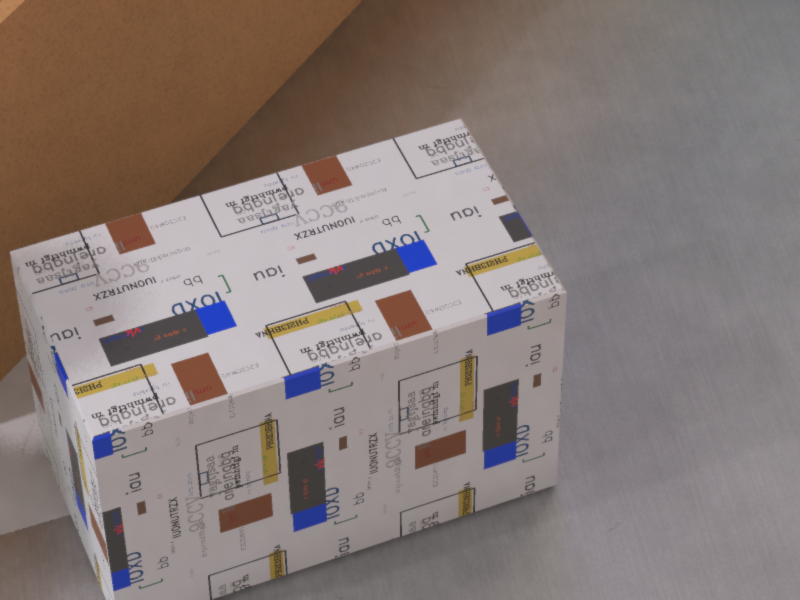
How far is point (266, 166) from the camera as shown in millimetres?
853

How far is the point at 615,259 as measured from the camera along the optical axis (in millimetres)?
826

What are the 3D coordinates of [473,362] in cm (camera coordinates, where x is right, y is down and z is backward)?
(1.9, 1.6, -71.6)

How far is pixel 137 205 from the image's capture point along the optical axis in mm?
825

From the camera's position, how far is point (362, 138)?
2.823 ft

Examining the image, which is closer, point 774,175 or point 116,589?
point 116,589

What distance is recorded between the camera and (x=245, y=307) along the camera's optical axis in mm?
706

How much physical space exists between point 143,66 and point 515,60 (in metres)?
0.14

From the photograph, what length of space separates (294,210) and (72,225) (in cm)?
9.4

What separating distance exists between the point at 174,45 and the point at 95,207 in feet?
0.17

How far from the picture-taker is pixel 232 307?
707mm

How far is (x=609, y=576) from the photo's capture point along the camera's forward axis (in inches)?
29.50

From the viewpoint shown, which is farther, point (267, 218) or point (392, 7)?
point (392, 7)

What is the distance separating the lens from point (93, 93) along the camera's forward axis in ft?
2.54

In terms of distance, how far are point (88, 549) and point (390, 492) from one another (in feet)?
0.27

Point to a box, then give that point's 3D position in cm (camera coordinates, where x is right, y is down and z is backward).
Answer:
[294, 366], at (-2.6, 1.6, -69.3)

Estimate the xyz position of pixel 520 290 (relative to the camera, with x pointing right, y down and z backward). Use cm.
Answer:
(3.0, -0.2, -71.0)
